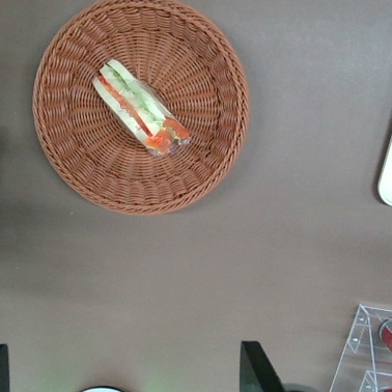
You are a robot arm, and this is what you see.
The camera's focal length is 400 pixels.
[request] Need depth of the sandwich near (140,106) from the camera. Measure in cm. Digits only.
[reply] 53.8
[request] What is the Euclidean distance between the basket near (194,170) and the sandwich near (140,106), in cm? Digits only.
[reply] 12.6
[request] Distance from camera to the basket near (194,170): does it exceed 40 cm?
[reply] Yes
[request] How far does the surface at (57,2) lie from the point of view of this shot, in cm? Digits only.
[reply] 55.8
